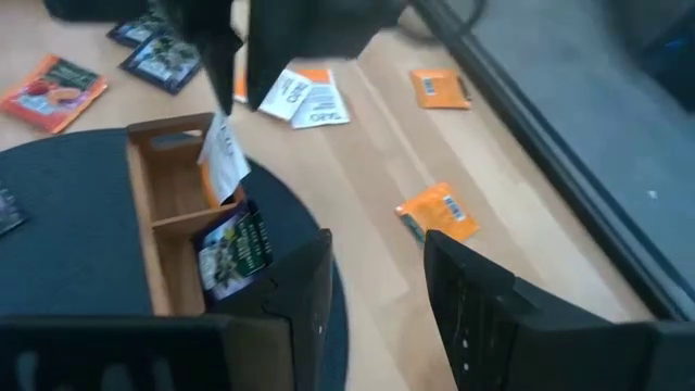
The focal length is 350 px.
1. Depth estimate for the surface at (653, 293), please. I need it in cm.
It's 38.4 cm away.
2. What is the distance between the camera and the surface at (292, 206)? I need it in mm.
I'd estimate 348 mm.
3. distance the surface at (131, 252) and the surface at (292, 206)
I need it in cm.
It's about 14.3 cm.
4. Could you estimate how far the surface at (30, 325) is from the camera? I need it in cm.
3.5 cm from the camera.
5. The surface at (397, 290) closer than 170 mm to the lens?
no
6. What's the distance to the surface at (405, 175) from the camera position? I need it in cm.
39.7 cm or so.
